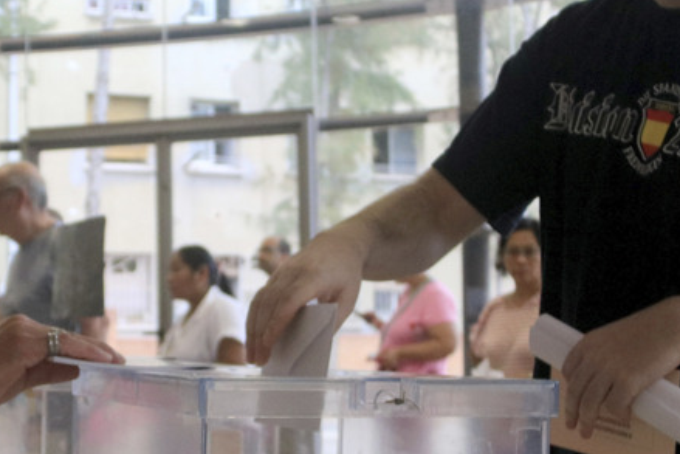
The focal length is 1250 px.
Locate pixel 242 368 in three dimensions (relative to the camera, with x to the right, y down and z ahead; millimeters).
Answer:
(-99, 143, 1269)

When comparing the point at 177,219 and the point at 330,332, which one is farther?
the point at 177,219

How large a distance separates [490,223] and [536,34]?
0.82ft

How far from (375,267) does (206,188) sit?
19.7ft

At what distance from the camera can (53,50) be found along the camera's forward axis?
26.1 ft

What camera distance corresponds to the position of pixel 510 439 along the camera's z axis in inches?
45.5

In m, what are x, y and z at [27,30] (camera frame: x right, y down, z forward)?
(-2.05, -1.30, 8.09)

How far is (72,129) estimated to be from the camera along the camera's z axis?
7.56 meters

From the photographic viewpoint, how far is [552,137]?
1544mm

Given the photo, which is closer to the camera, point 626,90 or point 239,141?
point 626,90

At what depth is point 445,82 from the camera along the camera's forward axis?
277 inches

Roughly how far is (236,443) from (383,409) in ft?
0.58

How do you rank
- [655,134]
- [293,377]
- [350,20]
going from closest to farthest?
1. [293,377]
2. [655,134]
3. [350,20]

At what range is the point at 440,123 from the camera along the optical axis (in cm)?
704

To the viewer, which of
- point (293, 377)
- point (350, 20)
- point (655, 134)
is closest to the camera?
point (293, 377)

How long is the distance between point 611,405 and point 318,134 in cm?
621

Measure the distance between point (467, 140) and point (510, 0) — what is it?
5.33 metres

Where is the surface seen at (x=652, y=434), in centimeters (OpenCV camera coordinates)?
(27, 18, 114)

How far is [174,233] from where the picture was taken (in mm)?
7423

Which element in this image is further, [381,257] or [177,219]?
[177,219]

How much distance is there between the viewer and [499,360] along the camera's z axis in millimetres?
4828

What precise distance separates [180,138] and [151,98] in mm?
528

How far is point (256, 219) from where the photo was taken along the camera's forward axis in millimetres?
7489
